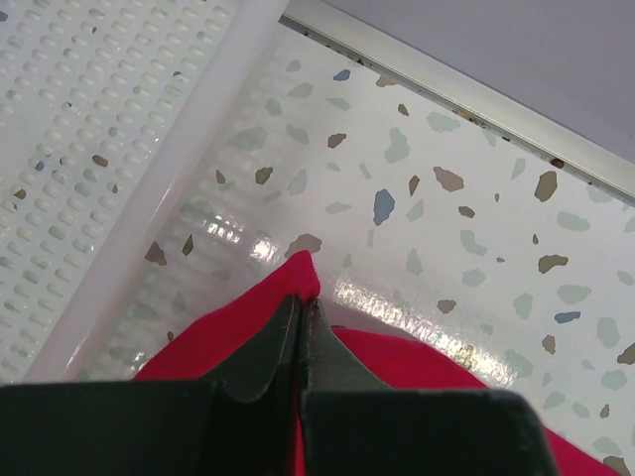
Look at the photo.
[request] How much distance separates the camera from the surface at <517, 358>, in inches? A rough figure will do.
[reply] 9 in
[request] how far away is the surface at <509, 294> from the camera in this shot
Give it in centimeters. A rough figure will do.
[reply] 23 cm
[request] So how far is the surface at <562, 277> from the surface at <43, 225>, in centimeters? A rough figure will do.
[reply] 31 cm
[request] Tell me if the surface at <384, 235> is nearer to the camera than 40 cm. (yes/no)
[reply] yes
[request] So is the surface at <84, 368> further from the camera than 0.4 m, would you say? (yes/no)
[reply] no
